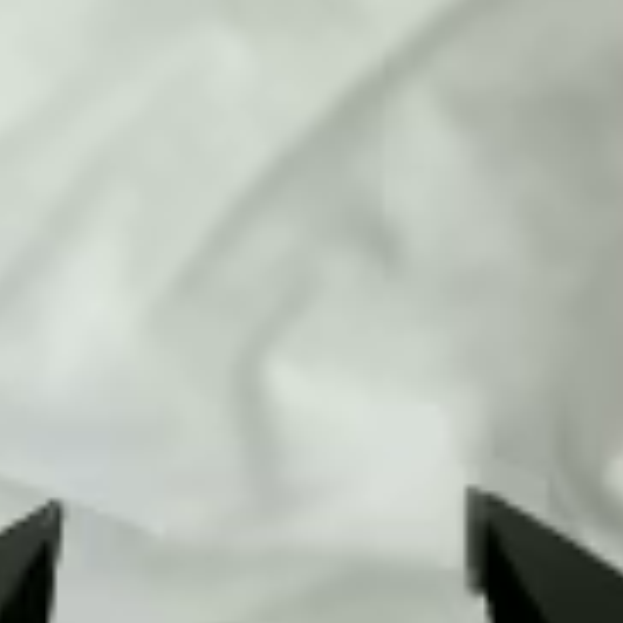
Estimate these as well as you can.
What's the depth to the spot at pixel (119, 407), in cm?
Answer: 27.5 centimeters, roughly.
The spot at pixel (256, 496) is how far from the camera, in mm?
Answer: Its depth is about 283 millimeters.
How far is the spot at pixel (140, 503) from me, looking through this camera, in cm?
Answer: It's about 27.9 centimeters away.
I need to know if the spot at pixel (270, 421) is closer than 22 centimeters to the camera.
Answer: No
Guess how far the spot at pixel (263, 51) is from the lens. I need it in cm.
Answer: The camera is 27.4 centimeters from the spot at pixel (263, 51).
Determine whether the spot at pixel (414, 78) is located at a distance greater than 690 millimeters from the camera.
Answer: No
